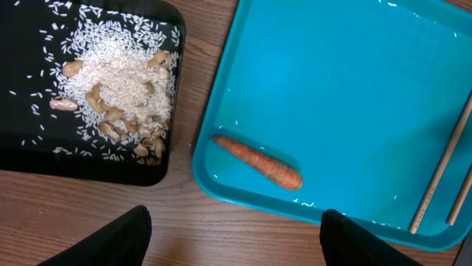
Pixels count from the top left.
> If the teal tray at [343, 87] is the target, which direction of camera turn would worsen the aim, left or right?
left
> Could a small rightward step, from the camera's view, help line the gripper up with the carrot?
yes
